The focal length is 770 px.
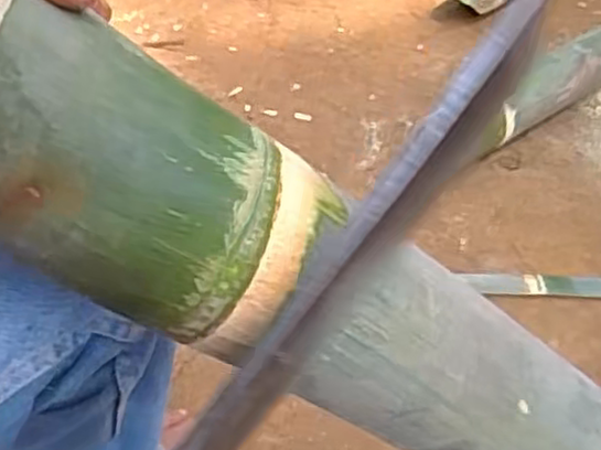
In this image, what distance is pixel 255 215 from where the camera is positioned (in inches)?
9.46

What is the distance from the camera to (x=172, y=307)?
0.794 feet

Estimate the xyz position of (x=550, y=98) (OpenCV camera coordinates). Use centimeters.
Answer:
(33.7, -16.9, 103.1)

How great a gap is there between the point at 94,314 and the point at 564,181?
2.628 ft

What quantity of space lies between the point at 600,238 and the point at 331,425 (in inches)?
16.96

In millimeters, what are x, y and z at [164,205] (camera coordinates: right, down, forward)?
(-39, -5, 226)

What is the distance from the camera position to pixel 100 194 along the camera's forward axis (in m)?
0.217

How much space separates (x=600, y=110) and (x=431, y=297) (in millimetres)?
924

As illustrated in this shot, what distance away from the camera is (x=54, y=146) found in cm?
20.9

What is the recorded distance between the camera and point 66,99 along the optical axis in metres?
0.209

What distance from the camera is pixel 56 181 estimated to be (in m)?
0.212

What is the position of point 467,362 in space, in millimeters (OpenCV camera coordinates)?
(65, 54, 297)

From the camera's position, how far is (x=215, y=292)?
241 millimetres

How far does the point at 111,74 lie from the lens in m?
0.220

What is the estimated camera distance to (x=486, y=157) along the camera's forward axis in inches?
39.74

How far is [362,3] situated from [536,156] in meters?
0.472

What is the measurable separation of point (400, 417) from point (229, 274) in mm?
102

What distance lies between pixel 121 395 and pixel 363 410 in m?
0.135
